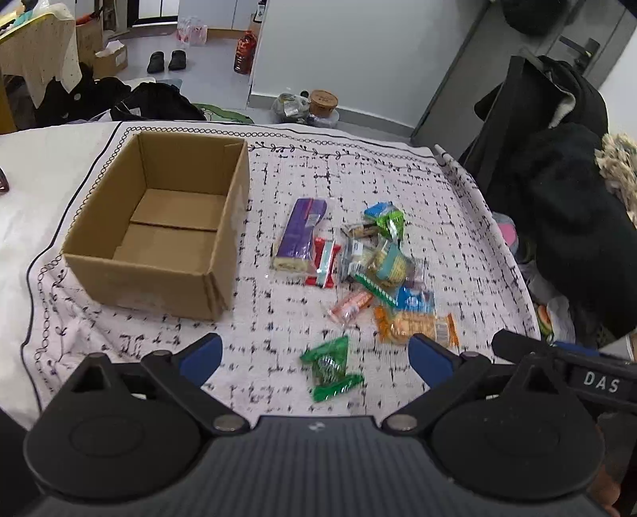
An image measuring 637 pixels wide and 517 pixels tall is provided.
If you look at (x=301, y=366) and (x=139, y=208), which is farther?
(x=139, y=208)

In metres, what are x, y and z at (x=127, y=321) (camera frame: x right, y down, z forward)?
(-0.201, 0.059, 0.267)

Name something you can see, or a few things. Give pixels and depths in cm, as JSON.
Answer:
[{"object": "patterned cloth", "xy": [438, 207], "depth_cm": 47.7}, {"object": "table", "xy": [279, 179], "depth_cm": 43.6}]

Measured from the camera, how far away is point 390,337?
1.047ft

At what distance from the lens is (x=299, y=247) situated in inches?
13.59

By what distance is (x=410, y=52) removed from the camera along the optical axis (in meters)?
1.079

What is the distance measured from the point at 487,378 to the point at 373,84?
1514 millimetres

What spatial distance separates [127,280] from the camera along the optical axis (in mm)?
218

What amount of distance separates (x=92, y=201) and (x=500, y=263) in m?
0.557

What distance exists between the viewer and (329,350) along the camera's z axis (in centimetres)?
28.5

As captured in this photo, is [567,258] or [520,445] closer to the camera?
[520,445]

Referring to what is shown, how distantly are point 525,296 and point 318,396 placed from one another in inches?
13.07

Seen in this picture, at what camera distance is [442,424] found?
0.183 feet

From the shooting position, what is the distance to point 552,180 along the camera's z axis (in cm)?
35.7

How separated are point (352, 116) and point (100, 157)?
4.244 ft

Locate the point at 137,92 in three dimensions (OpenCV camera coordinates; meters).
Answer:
(-0.676, -0.657, 0.831)

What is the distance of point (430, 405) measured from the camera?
6.6cm

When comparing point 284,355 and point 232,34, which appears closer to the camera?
point 284,355
